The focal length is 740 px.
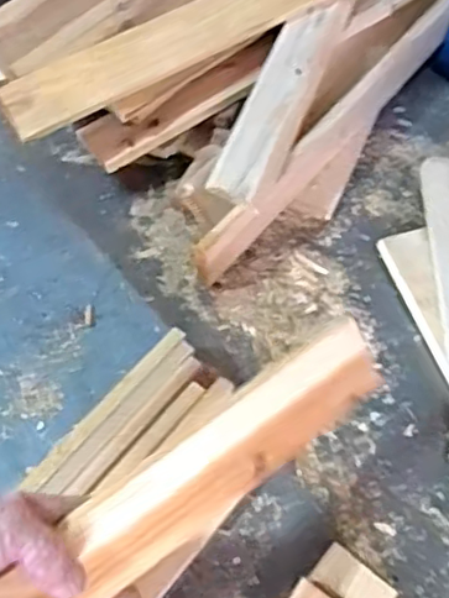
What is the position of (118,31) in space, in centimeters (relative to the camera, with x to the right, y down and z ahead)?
(-11.0, -27.6, 74.6)

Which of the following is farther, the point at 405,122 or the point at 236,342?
the point at 405,122

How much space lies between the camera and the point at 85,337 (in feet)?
2.38

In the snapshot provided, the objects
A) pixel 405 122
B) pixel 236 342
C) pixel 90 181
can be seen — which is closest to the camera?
pixel 236 342

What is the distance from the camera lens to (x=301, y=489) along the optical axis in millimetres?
662

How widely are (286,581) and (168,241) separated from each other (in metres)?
0.35

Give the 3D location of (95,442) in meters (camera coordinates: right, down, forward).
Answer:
(-0.107, 0.118, 0.610)

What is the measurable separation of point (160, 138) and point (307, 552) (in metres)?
0.42

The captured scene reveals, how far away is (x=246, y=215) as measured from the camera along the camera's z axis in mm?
715

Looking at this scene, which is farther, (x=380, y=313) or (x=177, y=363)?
(x=380, y=313)

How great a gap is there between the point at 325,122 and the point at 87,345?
1.109 feet

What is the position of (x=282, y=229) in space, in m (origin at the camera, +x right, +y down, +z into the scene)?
(0.061, -0.076, 0.807)

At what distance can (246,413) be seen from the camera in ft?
1.70

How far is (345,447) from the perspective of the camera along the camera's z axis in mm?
686

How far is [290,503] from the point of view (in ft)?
2.15

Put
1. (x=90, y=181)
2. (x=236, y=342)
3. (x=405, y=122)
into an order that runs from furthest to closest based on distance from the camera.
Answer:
(x=405, y=122), (x=90, y=181), (x=236, y=342)

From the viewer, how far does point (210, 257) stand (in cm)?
70.7

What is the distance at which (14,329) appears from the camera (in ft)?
2.38

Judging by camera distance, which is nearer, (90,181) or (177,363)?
(177,363)

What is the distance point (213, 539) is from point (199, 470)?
162 mm

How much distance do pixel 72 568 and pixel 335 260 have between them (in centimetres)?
45.6

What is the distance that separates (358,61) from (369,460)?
1.392 ft

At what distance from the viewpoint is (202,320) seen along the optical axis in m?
0.75
